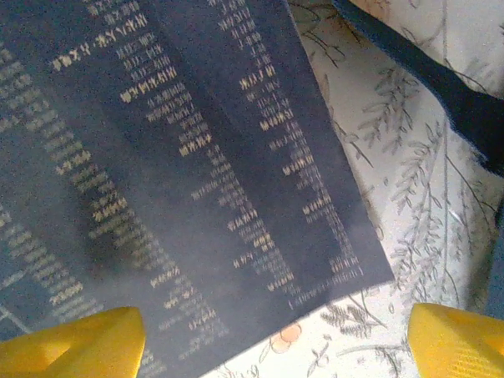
the dark book seen at [183, 183] side relative to gripper (left/right):
left
the blurred strap seen at [417, 68] alignment move from the gripper axis (m; count right and down as positive):
[0.054, -0.064]
gripper advance needed to reach the dark book seen at [183, 183] (m):
0.024
TCP to the blurred strap seen at [417, 68] along tool axis (m):
0.062
